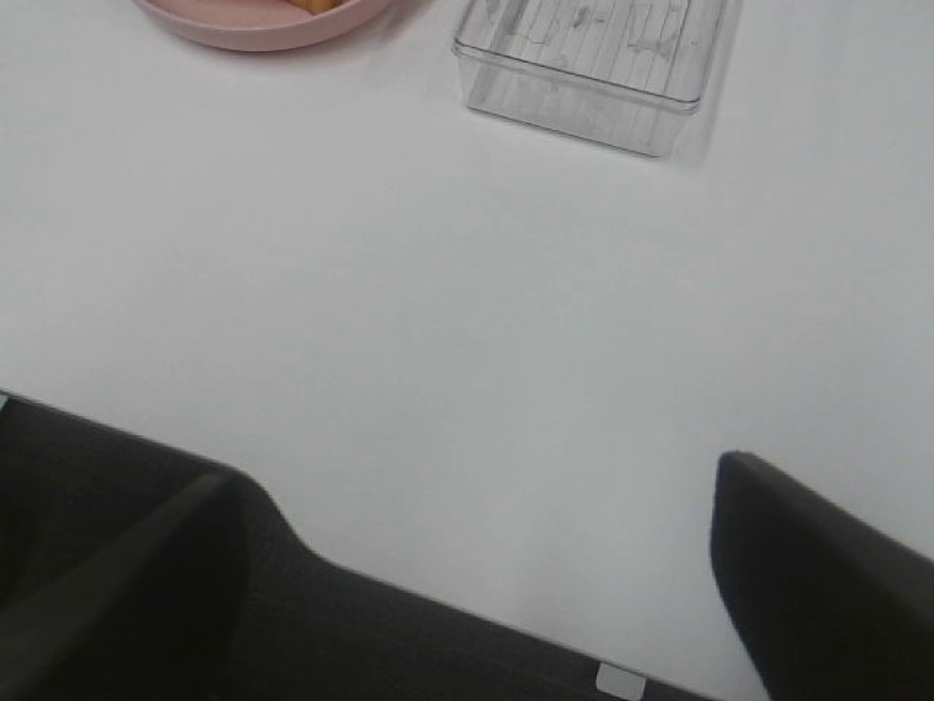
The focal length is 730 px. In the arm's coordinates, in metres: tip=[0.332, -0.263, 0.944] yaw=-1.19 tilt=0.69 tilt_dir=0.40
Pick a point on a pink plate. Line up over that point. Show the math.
Pink plate: pixel (241, 25)
Spot straight below the gripper: (461, 550)
Offset right in the picture ≈ -0.132 m
Offset up in the picture ≈ 0.303 m
Picture right, in the arm's axes = (cos(yaw), sin(yaw)) = (cos(-1.19), sin(-1.19)) = (0.372, -0.928)
Picture up, in the arm's axes = (-sin(yaw), cos(yaw)) = (0.928, 0.372)
Move = offset right × picture right + offset up × picture up = -0.132 × (0.372, -0.928) + 0.303 × (0.928, 0.372) = (0.232, 0.235) m
Goal = tip + move = (0.332, -0.263) + (0.232, 0.235) = (0.564, -0.028) m
Length of the move = √(0.232² + 0.235²) = 0.330 m
Lined up before the move (within 0.02 m)? 0.330 ≥ 0.02, so no
